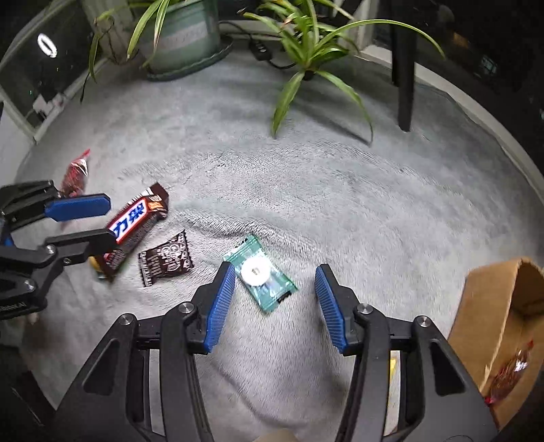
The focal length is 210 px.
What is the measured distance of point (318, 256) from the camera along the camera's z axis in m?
0.133

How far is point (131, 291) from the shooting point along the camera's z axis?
0.424 ft

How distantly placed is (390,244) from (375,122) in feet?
0.401

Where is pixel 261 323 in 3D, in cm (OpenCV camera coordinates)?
(-0.7, 6.8, 11.9)

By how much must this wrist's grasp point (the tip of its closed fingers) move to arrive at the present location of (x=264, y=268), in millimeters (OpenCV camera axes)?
(-7, -2, 3)

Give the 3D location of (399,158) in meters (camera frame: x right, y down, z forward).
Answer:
(0.112, -0.050, 0.158)

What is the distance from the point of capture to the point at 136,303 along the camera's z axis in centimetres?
12.6

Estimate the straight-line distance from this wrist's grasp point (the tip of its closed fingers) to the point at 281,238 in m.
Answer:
0.023

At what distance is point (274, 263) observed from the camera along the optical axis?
13.3cm

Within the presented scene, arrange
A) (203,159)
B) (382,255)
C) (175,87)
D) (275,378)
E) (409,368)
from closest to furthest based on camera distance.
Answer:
(409,368), (275,378), (382,255), (203,159), (175,87)

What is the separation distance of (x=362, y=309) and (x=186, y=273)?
0.374ft

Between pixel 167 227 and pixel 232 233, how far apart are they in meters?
0.054

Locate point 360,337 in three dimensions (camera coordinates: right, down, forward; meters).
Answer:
(0.033, 0.046, 0.064)

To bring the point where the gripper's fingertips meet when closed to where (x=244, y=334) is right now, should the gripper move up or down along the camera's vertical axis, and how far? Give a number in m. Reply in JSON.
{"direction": "down", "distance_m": 0.039}

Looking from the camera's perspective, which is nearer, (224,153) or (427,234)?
(427,234)

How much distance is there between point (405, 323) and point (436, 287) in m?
0.080

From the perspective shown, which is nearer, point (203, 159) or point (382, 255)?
point (382, 255)

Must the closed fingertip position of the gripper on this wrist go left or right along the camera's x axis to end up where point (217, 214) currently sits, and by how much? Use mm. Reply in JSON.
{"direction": "left", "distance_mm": 42}

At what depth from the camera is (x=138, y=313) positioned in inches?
4.83

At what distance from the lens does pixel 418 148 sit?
16.2 centimetres

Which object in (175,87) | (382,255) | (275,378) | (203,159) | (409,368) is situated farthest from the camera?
(175,87)

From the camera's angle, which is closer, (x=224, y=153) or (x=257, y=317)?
(x=257, y=317)

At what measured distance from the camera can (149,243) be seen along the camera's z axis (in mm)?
144

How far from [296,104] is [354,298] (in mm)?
181

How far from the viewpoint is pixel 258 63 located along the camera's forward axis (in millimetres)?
229

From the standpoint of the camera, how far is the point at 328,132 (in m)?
0.171

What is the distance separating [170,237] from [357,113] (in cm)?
20.4
